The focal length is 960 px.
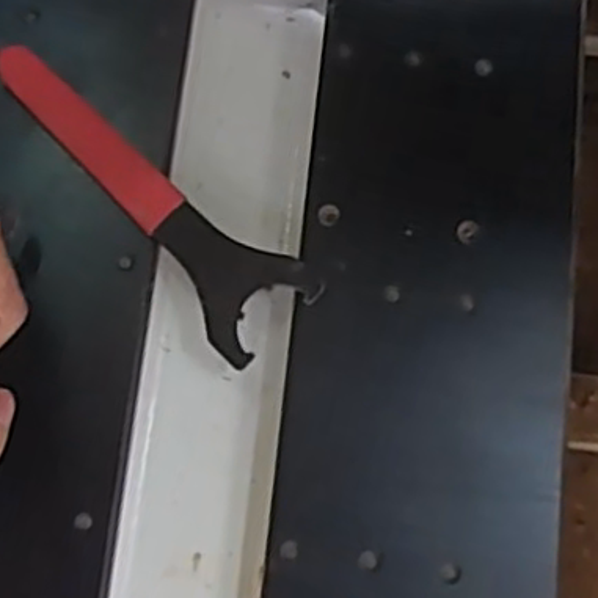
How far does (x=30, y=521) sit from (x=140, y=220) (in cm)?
16.1

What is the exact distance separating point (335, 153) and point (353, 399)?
131mm

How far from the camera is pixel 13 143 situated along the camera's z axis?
1.654 ft

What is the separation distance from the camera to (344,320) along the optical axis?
0.497 metres

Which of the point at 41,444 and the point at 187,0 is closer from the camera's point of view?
the point at 41,444

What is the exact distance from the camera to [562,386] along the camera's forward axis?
1.635 feet

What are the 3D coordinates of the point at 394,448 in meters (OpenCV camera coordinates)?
(0.047, 0.074, 0.487)

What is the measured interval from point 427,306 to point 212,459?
0.137m

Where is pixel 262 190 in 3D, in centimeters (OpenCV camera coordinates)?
(-2.1, -6.1, 53.2)

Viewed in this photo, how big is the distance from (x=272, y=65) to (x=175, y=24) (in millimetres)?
62

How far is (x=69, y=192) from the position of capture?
49.8 cm

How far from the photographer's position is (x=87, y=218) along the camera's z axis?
49.7cm

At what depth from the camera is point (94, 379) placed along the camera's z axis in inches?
19.11

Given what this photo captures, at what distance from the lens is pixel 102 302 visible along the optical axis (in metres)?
0.494

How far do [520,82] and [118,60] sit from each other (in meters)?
0.221

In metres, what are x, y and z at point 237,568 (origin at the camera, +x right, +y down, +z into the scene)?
(-0.032, 0.136, 0.492)

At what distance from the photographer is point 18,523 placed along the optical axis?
0.471m

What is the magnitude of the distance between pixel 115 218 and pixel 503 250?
20.4 cm

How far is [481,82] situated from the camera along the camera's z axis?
52.9 centimetres
